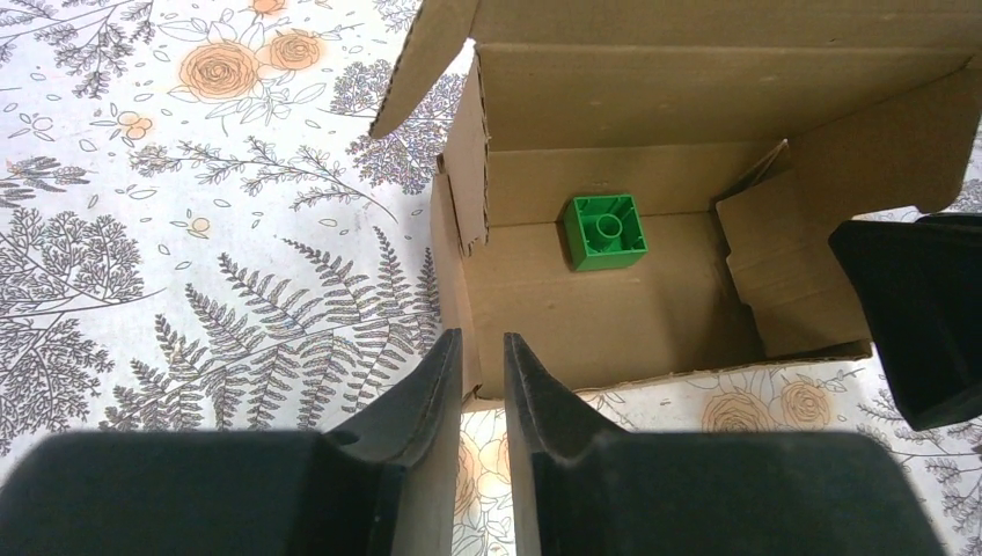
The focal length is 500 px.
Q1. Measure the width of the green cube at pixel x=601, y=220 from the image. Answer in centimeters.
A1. about 3.7 centimeters

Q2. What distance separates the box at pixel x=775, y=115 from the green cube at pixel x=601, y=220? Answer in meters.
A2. about 0.085 meters

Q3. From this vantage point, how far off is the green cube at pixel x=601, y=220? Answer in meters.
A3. about 0.246 meters

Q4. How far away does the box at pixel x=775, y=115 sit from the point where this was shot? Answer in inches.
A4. about 7.6 inches

